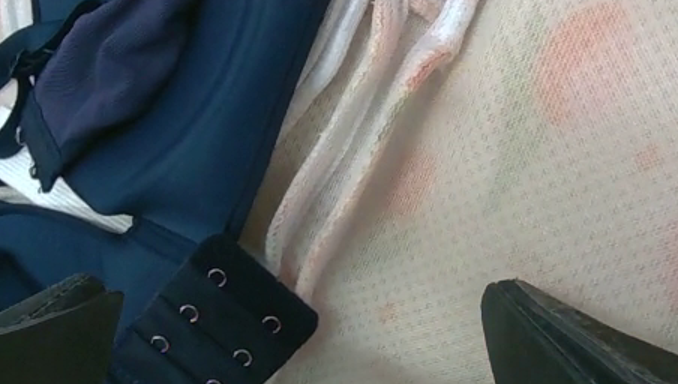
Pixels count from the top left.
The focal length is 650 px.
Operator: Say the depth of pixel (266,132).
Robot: 169 mm
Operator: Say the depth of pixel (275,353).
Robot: 173 mm
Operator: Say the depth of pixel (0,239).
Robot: 218 mm
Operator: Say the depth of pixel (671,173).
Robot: 154 mm
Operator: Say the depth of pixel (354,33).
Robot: 185 mm
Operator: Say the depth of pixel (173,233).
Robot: 177 mm
